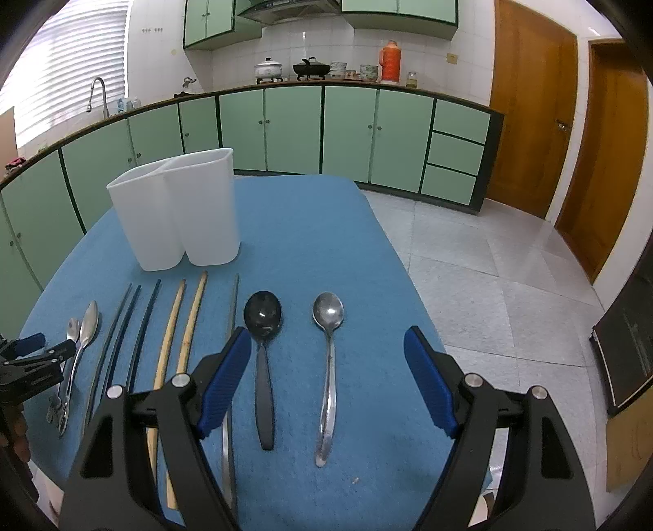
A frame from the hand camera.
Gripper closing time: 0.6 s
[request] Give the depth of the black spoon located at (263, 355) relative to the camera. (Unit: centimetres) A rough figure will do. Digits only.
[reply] 18
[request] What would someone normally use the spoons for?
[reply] Eating or stirring food
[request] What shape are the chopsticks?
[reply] Long, thin and straight
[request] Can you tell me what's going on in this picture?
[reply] A two-jawed gripper with blue pads reaches over a blue table holding spoons, chopsticks and white containers, in a kitchen with green cabinets.
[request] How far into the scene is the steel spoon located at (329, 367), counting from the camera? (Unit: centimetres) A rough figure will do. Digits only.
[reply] 18
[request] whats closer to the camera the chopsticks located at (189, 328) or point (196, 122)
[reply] chopsticks located at (189, 328)
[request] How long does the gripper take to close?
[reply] 0.6 s
